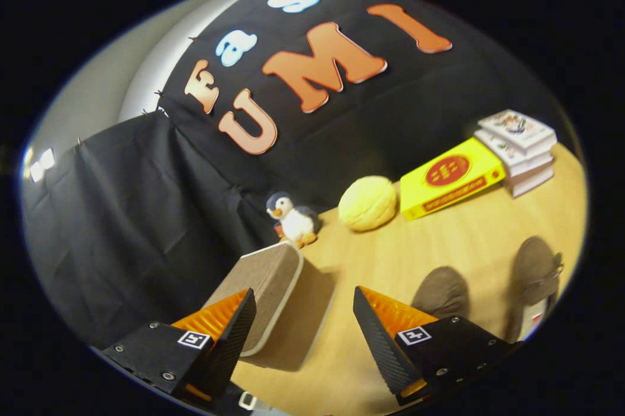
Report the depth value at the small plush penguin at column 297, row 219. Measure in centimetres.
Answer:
around 65.8 cm
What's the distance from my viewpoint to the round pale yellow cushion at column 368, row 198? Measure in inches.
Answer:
around 18.4 in
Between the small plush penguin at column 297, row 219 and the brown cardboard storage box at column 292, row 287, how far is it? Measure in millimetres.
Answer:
around 354 mm
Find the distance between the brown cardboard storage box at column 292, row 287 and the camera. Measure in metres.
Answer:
around 0.328 m
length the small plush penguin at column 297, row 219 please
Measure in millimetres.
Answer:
around 220 mm
